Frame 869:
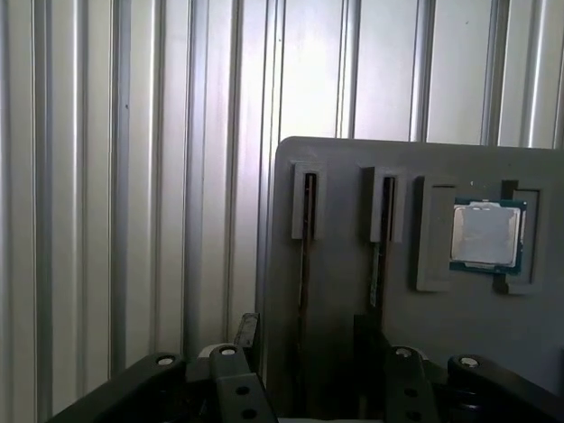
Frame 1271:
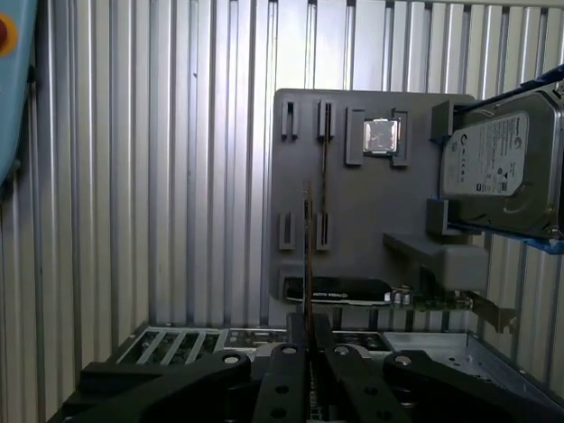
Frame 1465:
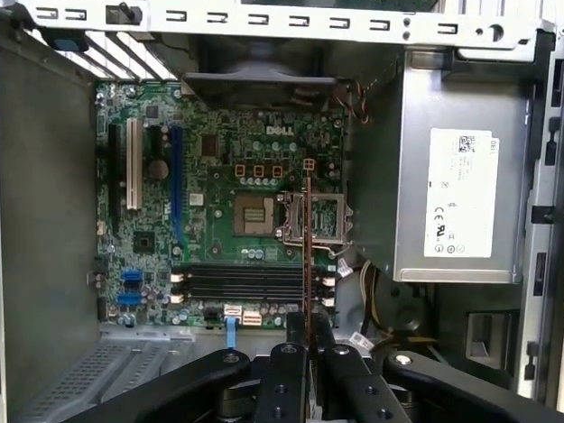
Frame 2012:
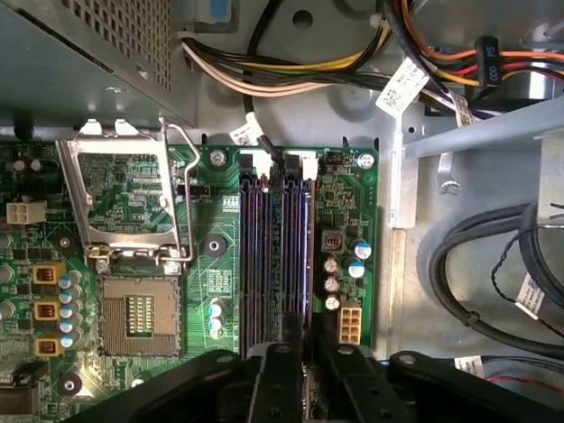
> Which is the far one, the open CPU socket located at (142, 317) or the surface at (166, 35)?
the open CPU socket located at (142, 317)
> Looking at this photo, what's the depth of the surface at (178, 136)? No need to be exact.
7 inches
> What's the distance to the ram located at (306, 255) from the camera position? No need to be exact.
6 inches
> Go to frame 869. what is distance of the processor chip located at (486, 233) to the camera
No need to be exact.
7 inches
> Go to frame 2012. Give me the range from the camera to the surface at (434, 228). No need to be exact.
8 inches
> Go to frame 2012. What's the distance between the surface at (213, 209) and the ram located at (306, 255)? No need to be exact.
2 inches
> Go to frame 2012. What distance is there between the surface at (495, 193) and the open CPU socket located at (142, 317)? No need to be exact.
8 inches
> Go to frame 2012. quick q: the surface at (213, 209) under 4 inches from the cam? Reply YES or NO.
NO
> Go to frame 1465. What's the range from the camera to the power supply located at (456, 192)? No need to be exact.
9 inches
